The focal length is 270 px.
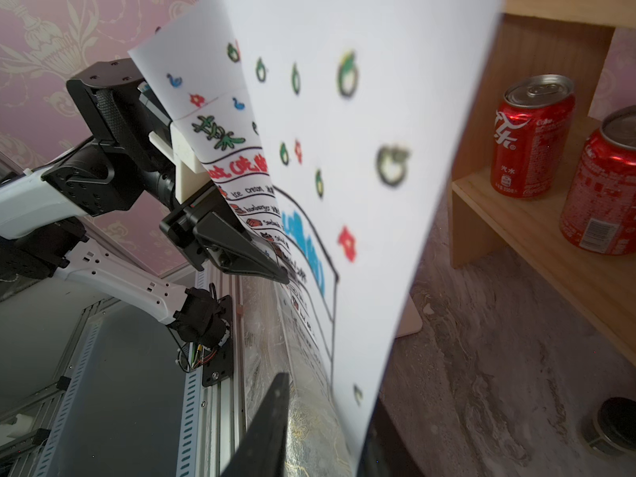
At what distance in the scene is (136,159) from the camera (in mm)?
246

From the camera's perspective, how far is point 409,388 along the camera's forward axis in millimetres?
442

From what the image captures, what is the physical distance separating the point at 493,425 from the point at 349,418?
1.414ft

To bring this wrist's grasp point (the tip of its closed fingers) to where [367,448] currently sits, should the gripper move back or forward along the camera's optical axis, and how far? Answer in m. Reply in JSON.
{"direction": "back", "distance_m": 0.029}

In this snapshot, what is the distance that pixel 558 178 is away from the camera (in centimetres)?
32.4

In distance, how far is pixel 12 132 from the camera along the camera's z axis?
565 mm

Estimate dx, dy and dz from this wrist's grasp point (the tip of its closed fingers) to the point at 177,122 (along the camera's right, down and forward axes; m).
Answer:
(-0.074, -0.106, 0.043)

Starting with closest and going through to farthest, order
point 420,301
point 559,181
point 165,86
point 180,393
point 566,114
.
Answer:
point 165,86 < point 566,114 < point 559,181 < point 420,301 < point 180,393

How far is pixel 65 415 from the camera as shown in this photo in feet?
2.200

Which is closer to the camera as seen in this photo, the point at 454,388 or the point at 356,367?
the point at 356,367

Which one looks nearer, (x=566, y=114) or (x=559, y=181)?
(x=566, y=114)

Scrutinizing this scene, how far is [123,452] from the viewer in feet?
1.833

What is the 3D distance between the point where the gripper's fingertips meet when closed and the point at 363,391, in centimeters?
3.2

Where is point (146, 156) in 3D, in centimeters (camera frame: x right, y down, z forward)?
(-15.5, -6.9, 24.0)

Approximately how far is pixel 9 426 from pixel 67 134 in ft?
2.395

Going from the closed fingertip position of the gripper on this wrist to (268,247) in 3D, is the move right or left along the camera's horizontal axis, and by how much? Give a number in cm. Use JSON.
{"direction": "left", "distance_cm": 4.2}

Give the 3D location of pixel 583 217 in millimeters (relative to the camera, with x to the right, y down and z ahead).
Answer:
(242, -18, 244)

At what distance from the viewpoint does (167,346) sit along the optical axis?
68.9cm

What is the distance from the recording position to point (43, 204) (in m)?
0.303

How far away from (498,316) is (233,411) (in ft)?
1.684

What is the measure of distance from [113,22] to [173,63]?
0.586 m

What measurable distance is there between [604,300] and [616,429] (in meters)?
0.134

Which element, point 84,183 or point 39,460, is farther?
point 39,460

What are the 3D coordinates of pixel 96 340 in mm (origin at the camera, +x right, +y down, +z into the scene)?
(-669, 287, 810)

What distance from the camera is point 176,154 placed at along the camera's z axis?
18.0 cm

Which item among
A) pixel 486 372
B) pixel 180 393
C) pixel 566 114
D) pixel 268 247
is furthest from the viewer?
pixel 180 393

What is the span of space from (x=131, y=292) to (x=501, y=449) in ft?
2.005
